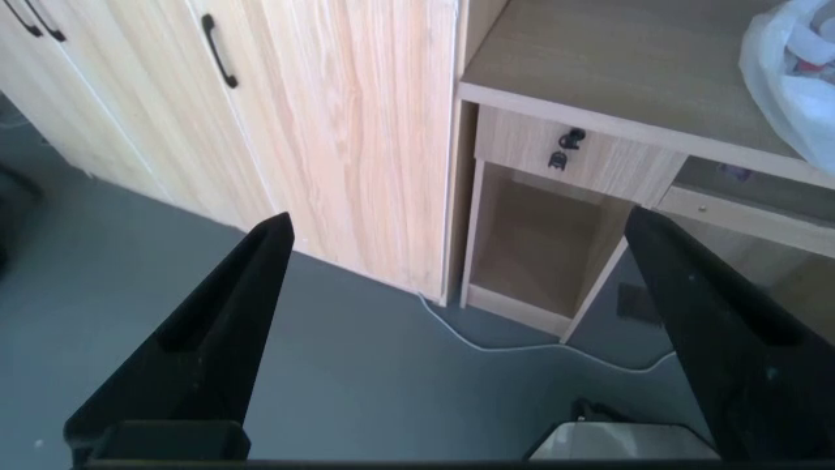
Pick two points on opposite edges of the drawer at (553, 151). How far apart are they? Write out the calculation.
Actual size ≈ 29.4 cm
Endpoints: (478, 132), (671, 181)
Size in the image = √((671 − 478)² + (181 − 132)²) = 199 px
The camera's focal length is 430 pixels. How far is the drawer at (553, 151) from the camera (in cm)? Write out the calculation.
Depth = focal length × actual size / size in the image = 430 × 29.4 / 199 = 63.5 cm
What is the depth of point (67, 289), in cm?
122.8
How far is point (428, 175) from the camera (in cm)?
77.1
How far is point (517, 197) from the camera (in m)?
1.247
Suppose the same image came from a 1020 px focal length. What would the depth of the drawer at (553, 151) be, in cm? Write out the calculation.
Depth = focal length × actual size / size in the image = 1020 × 29.4 / 199 = 150.7 cm
